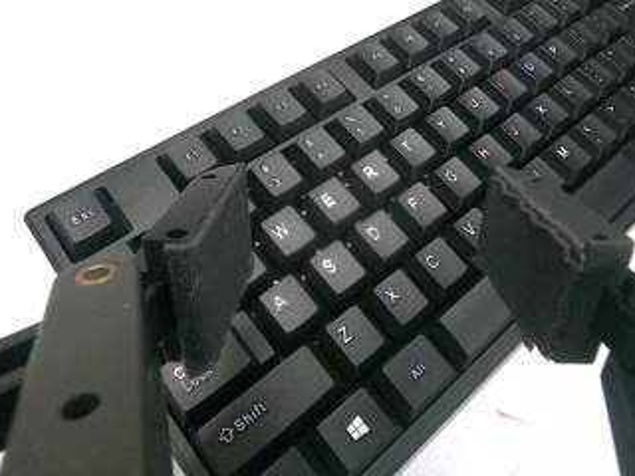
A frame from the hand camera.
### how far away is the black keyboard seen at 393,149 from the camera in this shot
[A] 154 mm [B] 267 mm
[A]

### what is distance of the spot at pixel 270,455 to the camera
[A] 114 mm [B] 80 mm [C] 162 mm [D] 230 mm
[A]

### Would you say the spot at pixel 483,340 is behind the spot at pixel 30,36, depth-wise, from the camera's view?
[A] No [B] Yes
[A]

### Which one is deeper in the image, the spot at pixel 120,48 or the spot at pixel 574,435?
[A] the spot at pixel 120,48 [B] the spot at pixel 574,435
[A]

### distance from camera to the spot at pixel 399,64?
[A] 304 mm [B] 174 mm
[B]

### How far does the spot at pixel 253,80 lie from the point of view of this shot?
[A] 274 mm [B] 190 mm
[B]

